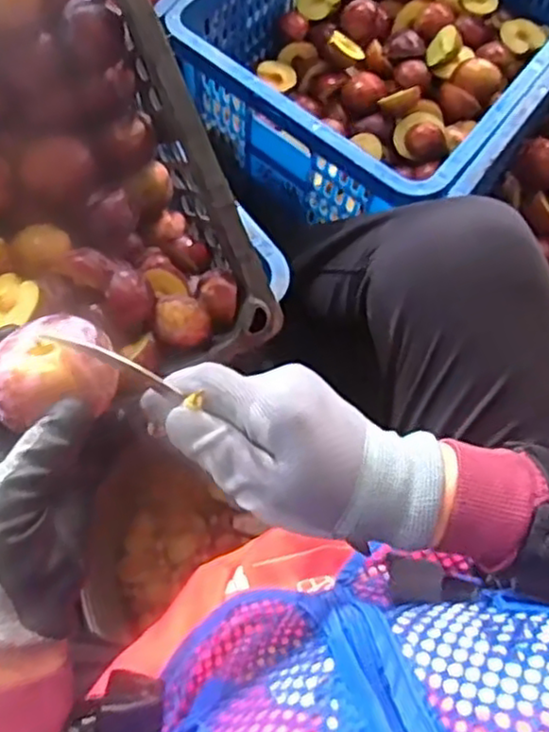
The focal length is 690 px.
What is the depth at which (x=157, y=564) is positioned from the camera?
723mm

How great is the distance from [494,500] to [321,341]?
1.331ft

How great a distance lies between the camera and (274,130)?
0.748m

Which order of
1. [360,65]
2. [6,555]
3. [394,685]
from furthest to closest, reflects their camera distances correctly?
[360,65] > [6,555] > [394,685]

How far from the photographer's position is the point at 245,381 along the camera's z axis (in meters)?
0.330

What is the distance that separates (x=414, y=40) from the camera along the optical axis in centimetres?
87.3

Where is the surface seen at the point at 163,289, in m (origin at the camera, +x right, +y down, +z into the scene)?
(-0.088, -0.062, 0.542)

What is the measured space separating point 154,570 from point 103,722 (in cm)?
38.2

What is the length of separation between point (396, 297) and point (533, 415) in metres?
0.129

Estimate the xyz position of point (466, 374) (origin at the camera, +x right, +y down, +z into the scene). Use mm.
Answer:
(137, 4, 507)

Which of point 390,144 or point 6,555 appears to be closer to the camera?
point 6,555

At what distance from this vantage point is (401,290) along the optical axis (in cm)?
54.0

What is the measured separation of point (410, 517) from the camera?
1.093 ft

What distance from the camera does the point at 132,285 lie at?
525 mm

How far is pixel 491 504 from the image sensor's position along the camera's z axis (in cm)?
33.7

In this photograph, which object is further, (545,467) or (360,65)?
(360,65)

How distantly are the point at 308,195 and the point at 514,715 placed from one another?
640 mm

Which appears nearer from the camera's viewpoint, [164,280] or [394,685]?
[394,685]

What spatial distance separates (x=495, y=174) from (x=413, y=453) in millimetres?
553

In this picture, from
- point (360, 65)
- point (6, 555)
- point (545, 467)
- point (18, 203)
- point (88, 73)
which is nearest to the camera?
point (6, 555)

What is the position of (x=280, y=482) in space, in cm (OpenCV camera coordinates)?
(0.2, 5.1, 31.9)

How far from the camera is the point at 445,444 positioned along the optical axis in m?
0.361

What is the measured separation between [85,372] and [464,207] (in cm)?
32.8
